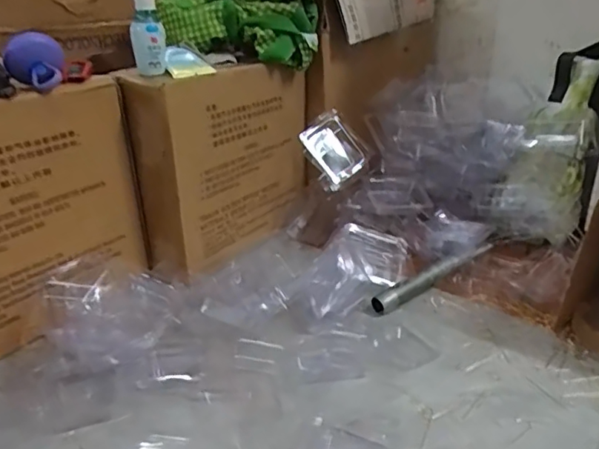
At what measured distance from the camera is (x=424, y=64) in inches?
41.20

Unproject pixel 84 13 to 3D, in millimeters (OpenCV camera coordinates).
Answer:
(-333, -329, 869)

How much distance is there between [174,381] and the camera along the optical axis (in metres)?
0.57

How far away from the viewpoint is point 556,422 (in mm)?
514

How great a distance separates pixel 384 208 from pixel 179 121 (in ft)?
1.01

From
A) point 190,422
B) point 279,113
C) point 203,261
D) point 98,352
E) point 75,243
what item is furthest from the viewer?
point 279,113

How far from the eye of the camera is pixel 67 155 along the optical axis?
641 millimetres

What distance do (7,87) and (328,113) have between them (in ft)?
1.47

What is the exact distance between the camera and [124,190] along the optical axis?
0.71 m

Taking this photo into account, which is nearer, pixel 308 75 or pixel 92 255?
pixel 92 255

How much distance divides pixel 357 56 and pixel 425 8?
20.1 cm

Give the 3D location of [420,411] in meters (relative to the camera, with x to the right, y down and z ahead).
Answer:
(0.119, 0.183, 0.528)

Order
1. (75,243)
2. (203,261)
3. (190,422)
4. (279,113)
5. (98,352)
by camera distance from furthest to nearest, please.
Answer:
(279,113) → (203,261) → (75,243) → (98,352) → (190,422)

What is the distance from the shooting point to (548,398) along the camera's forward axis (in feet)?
1.78

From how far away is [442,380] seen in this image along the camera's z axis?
57.3 centimetres

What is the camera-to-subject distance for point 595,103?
0.82 m

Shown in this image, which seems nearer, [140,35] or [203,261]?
[140,35]

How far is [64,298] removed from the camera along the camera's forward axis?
0.63 m

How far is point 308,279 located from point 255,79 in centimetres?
29.2

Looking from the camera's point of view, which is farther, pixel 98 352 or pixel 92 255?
pixel 92 255

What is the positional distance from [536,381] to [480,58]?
668 millimetres

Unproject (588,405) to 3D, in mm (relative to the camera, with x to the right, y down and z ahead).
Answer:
(290, 182, 532)

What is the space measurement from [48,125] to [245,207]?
29.9 cm
